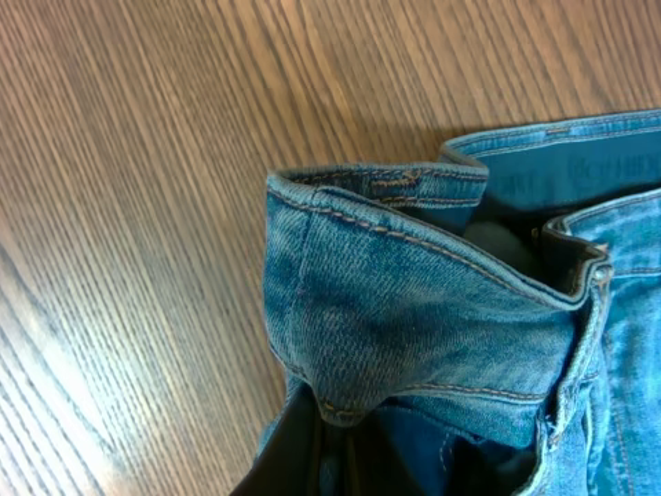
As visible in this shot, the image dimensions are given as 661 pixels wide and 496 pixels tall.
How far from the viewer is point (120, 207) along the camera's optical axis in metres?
0.204

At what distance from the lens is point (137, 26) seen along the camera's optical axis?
7.79 inches

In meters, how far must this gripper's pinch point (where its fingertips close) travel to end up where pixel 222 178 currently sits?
0.137

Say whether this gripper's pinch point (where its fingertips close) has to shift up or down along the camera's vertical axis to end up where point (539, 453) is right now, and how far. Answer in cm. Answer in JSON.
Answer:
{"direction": "down", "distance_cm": 5.6}

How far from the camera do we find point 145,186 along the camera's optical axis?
20.4 cm

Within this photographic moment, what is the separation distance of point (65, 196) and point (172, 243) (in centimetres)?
5.2

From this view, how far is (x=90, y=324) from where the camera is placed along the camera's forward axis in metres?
0.208

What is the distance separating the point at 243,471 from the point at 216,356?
6.0 cm

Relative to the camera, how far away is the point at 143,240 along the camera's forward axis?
0.206 metres

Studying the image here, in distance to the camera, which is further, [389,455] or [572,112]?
[572,112]

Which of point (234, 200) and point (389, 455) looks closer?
point (389, 455)

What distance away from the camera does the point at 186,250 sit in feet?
0.680

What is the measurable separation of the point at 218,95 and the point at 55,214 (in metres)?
0.092

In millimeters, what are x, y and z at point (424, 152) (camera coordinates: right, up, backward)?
(44, 44, -208)

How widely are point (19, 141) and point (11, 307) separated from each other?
7.6 cm

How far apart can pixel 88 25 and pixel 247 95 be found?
0.248 feet

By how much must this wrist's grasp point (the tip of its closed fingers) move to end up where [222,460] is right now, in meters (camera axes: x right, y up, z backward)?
(-0.053, -0.070, -0.122)

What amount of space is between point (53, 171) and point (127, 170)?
33mm

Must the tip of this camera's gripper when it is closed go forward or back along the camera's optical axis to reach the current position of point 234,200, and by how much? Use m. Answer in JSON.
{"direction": "forward", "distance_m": 0.111}

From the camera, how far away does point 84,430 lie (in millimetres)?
213

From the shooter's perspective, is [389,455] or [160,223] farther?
[160,223]

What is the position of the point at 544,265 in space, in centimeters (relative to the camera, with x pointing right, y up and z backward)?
(10.0, -0.8, -20.7)

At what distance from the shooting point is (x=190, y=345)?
211 mm

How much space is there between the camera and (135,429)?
0.214 m

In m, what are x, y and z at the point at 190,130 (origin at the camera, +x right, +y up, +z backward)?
(-0.063, 0.053, -0.203)
